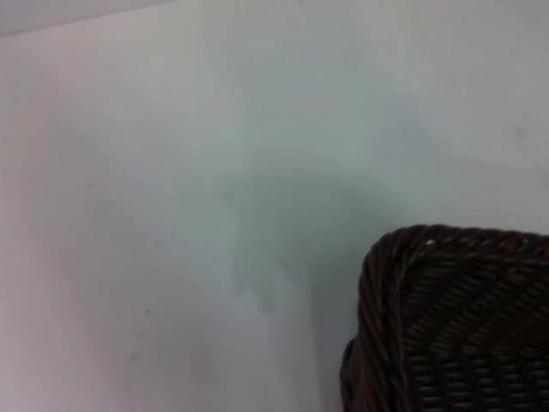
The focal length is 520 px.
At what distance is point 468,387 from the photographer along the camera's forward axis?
29.8 cm

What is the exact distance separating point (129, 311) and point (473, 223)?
241mm

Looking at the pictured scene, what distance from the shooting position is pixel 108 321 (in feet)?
0.901

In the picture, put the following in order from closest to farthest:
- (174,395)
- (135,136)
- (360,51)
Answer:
(174,395) → (135,136) → (360,51)

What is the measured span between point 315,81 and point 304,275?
0.527 ft

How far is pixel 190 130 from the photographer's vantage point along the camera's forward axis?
0.348 m

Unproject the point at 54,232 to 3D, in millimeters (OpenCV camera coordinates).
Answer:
(-118, 13, 291)

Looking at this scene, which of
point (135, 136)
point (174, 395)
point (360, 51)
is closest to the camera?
point (174, 395)

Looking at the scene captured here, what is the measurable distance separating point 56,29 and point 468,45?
0.343 meters

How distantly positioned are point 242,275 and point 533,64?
358mm

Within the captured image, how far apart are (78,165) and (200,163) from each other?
0.073 metres

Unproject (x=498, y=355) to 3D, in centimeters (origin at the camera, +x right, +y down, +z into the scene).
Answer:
(13.6, 8.7, 31.2)

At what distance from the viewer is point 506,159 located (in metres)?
0.412

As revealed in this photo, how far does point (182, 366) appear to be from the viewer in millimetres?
273

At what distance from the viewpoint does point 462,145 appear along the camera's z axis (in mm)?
407

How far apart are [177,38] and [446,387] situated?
0.294 meters

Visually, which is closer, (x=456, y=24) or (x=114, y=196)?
(x=114, y=196)

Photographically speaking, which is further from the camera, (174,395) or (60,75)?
(60,75)

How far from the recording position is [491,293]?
11.04 inches

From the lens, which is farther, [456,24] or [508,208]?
[456,24]

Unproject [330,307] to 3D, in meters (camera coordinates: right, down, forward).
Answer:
(0.037, 0.059, 0.310)

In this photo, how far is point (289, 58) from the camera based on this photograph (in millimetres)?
404

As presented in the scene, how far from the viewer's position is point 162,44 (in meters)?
0.379
